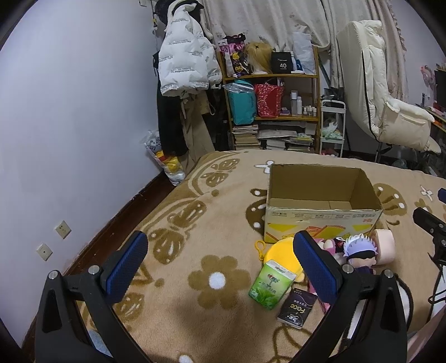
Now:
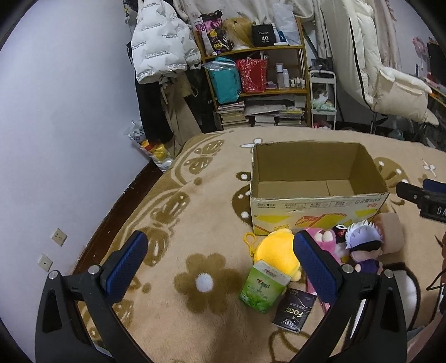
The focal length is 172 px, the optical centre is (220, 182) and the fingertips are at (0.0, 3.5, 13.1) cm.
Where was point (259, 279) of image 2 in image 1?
[270, 275]
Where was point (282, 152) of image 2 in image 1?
[293, 173]
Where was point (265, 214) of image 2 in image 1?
[276, 222]
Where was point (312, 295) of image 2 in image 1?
[313, 295]
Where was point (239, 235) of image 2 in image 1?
[250, 242]
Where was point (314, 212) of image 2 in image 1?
[318, 223]
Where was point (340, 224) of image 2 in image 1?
[339, 237]
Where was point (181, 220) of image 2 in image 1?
[197, 225]
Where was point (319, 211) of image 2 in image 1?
[322, 222]
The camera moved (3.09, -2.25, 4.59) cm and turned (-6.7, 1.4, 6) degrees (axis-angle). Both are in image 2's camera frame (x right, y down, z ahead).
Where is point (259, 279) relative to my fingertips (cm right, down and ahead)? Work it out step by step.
Same point in image 1: (270, 275)
Lens distortion: noticeable, but triangulation still works here
Without the rotation = (270, 275) rotated by (6.7, -1.4, -6) degrees = (271, 245)
Parallax in y = 245 - 279 = -34 px
Pixels from centre = 245 - 182 = 63 px
Depth = (focal length · move down - pixels from centre · move ahead) / parallax = (172 · (-2.25) - 63 · 4.59) / (-34) = (-387 - 289.17) / (-34) = -676.17 / (-34) = 19.9 cm
Right of the camera ≈ 5.2 cm
Down from the camera ≈ 13.0 cm
From the fingertips = (right, down, depth) - fingertips = (5.2, 13.0, 19.9) - (0.0, 3.5, 13.1) = (5.2, 9.5, 6.8) cm
Is that point where the fingertips would close? no
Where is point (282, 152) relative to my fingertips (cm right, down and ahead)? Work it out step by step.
Same point in image 1: (293, 173)
Lens distortion: small
Without the rotation = (293, 173) rotated by (6.7, -1.4, -6) degrees = (287, 145)
Parallax in y = 145 - 152 = -7 px, too small to triangulate
Depth by eye ≈ 33.1 cm
Right of the camera ≈ 12.5 cm
Down from the camera ≈ -6.0 cm
From the fingertips = (right, down, depth) - fingertips = (12.5, -6.0, 33.1) - (0.0, 3.5, 13.1) = (12.5, -9.5, 20.0) cm
Is that point where the fingertips would close? no
